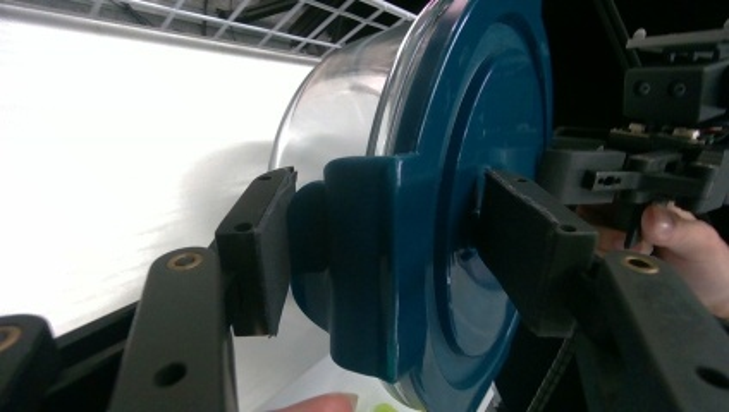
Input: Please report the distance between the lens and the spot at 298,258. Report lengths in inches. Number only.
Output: 3.8
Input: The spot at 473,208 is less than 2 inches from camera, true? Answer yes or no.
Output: No
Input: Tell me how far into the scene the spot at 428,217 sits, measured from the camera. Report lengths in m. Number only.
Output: 0.093
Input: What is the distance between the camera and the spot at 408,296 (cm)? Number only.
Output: 9.0
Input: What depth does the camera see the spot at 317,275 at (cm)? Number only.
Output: 10.2
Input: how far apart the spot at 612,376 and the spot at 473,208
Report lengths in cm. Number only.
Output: 6.0
